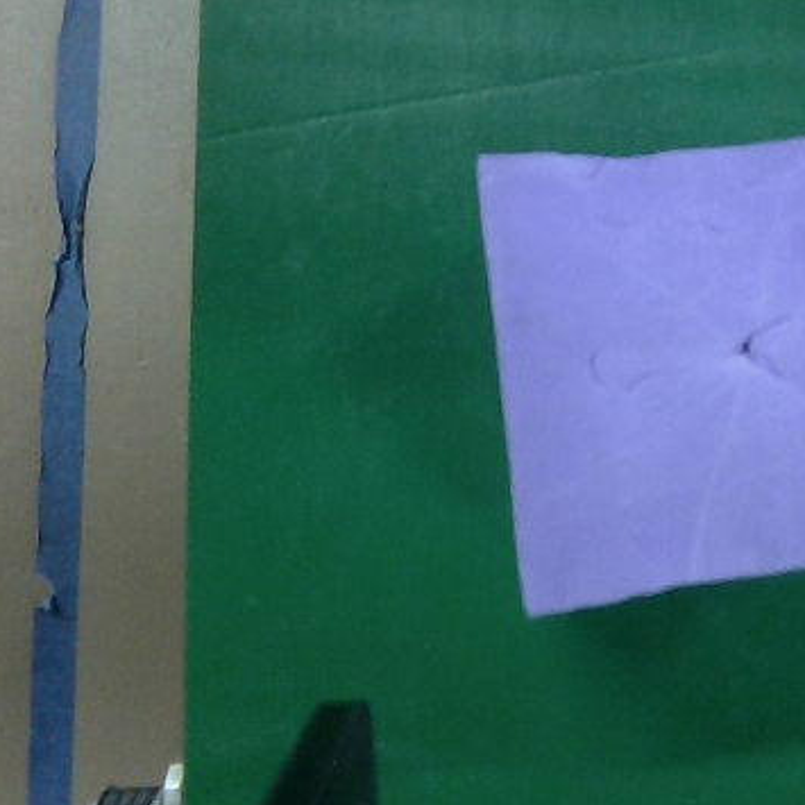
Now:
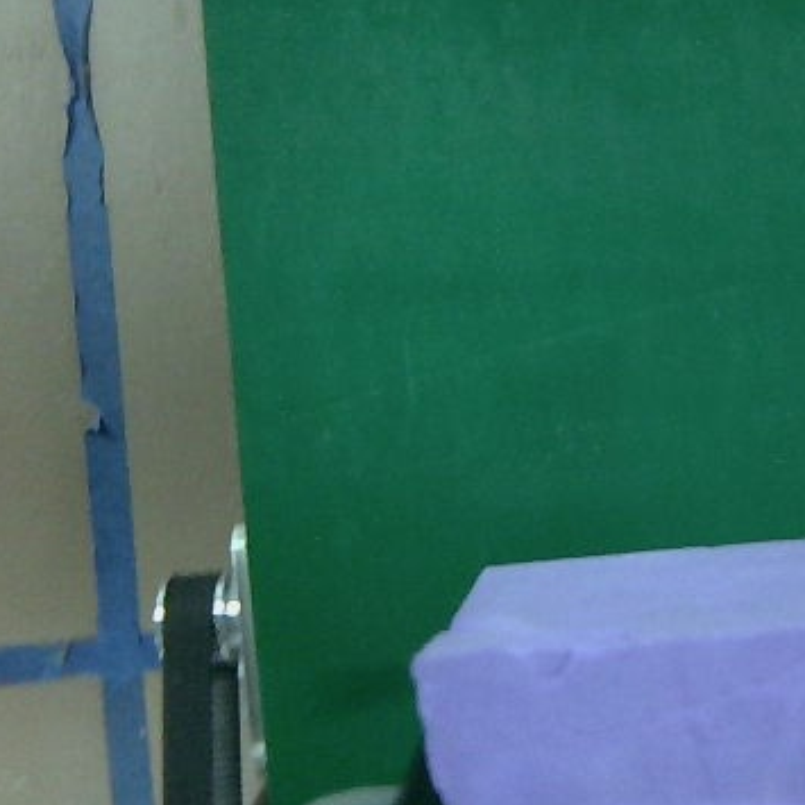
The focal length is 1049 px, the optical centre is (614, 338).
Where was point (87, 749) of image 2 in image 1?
out of view
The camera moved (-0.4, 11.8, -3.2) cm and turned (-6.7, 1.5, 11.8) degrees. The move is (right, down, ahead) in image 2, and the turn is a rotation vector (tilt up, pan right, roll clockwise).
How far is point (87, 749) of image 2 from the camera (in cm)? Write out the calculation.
Same point in image 1: out of view, so can't triangulate
Depth by eye: about 28.1 cm
